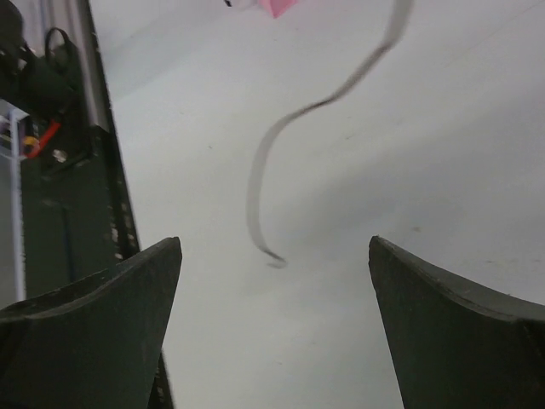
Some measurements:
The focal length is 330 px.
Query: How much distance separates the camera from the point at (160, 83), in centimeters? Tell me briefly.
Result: It's 40.6 centimeters away.
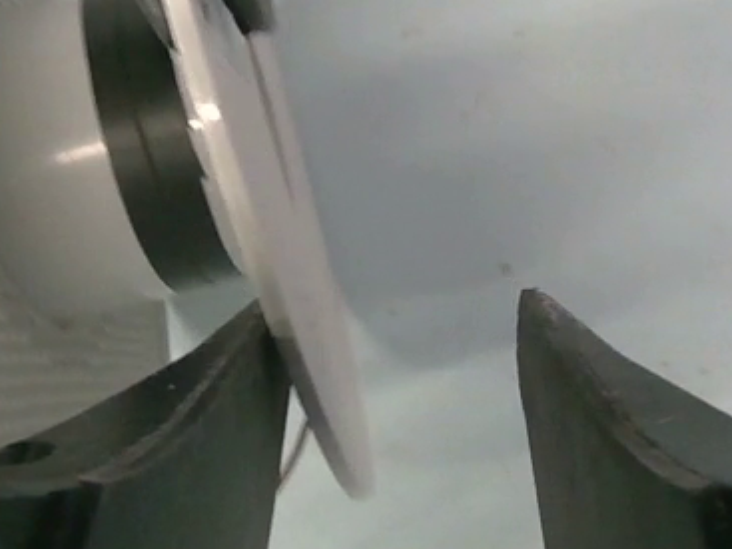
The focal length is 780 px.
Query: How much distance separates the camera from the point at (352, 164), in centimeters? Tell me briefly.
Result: It's 30.9 centimeters away.
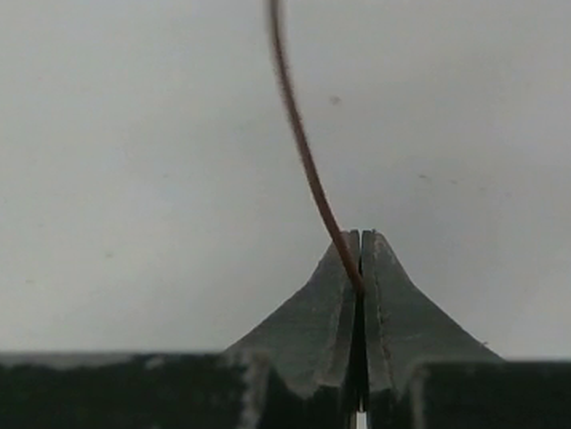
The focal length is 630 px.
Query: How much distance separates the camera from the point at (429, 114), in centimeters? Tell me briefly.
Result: It's 31.0 centimeters away.
